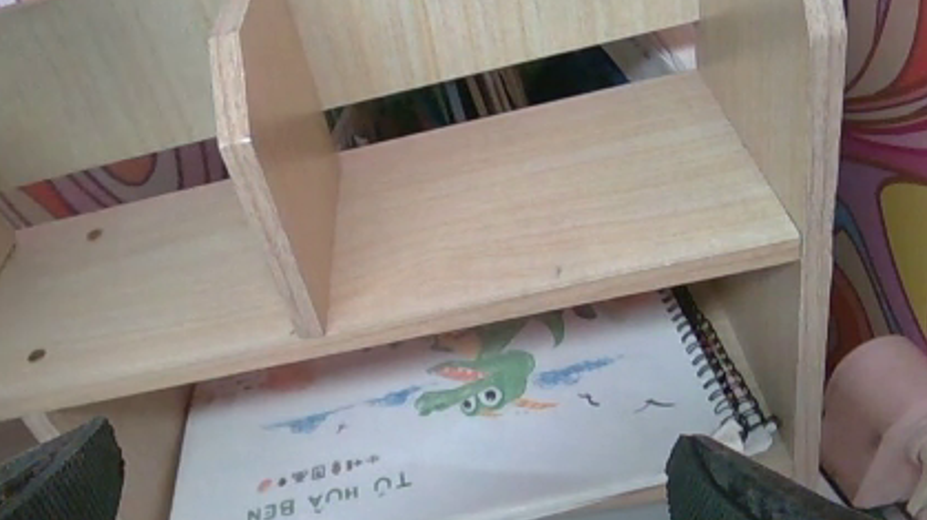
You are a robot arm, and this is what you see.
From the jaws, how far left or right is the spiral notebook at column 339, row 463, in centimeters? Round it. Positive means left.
+3
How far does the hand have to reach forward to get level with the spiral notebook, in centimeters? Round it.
16
